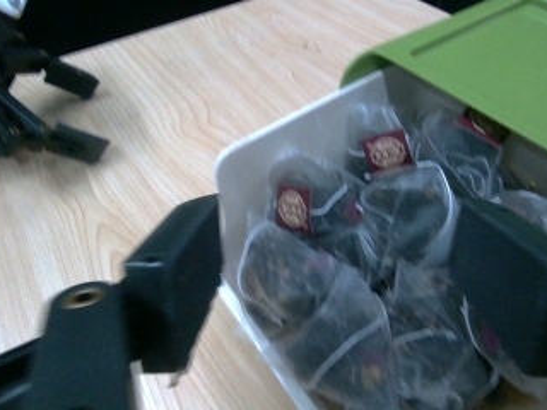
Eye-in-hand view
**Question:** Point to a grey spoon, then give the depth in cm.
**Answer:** I can't tell, because I don't see any grey spoon.

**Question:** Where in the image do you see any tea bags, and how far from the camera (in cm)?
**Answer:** (383, 200), 15cm

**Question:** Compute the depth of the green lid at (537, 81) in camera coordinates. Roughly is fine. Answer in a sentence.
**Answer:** Along the camera's viewing axis, the green lid at (537, 81) is 15cm out.

